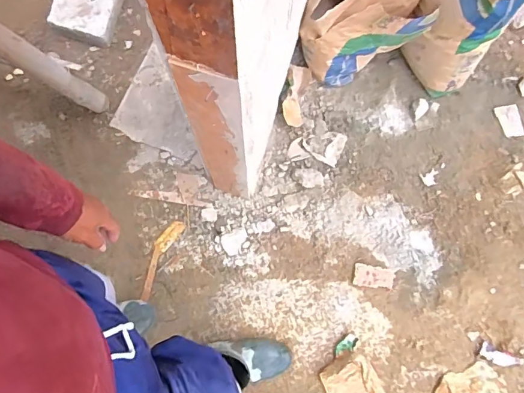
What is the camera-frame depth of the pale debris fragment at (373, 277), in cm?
125.8
